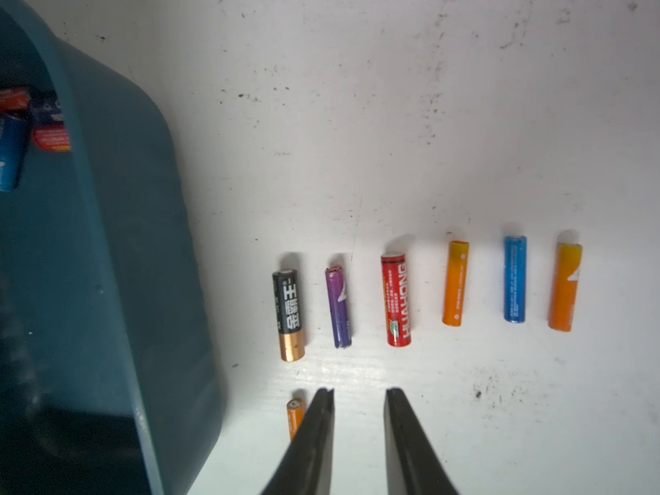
Please tell me the depth of pixel (321, 44) as seen from the camera. Give it in centimetres. Format: JSON
=> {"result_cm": 14.4}
Please give distance of pixel (557, 340) from pixel (321, 44). Give it in centimetres. Format: JSON
=> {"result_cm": 19.6}
What's the extra depth of pixel (92, 457) beyond pixel (557, 340), in centimetres? Format: JSON
=> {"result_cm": 5.3}
does pixel (654, 399) exceed 6 centimetres in distance from the camera
Format: JSON
=> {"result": true}
For this image, determine the depth of pixel (652, 304). Give it in centimetres. Format: JSON
=> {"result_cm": 13.3}
